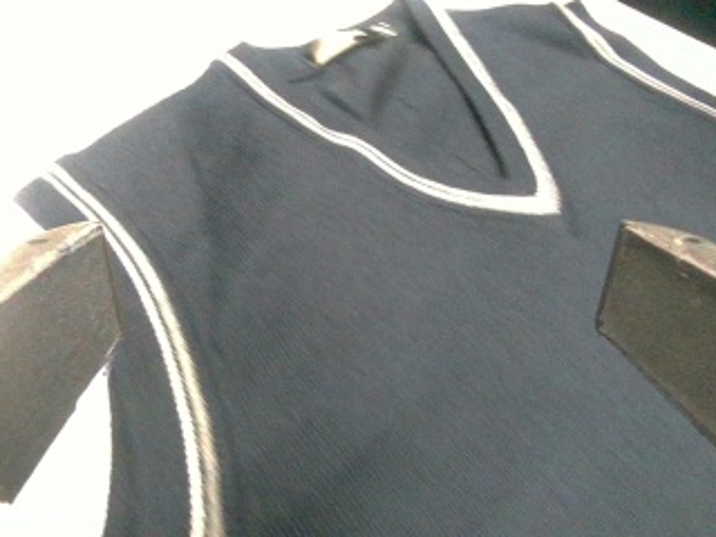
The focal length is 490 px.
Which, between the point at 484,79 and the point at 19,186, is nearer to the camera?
the point at 19,186

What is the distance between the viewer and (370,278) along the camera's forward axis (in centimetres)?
19.5

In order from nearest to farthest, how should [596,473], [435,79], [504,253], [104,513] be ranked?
[104,513] → [596,473] → [504,253] → [435,79]

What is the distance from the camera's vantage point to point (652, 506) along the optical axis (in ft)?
0.527

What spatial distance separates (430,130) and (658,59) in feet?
0.803

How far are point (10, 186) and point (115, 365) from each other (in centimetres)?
9.8

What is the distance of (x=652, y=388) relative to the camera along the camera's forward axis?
0.190m

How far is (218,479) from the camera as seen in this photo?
0.138 m

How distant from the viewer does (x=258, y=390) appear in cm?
15.7

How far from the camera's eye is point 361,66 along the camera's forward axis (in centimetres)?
29.7

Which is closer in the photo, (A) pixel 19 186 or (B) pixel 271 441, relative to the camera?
(B) pixel 271 441

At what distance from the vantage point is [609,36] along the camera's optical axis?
1.308 ft

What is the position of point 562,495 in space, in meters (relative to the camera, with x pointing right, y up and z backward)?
(0.065, -0.072, -0.157)

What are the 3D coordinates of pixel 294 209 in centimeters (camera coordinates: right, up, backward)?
(-2.8, 2.6, -21.1)

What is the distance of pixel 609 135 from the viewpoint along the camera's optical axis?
0.304 metres

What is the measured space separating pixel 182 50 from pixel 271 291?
17.6 cm

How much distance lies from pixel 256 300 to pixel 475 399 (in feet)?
0.281

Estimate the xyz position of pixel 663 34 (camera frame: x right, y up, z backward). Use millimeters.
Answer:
(257, 198, -420)

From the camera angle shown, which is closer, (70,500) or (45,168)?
(70,500)

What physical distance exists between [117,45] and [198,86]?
0.058 meters

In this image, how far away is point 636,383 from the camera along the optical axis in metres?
0.190

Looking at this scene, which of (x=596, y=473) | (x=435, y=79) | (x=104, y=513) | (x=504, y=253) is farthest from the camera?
(x=435, y=79)

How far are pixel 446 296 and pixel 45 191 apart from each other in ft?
0.556
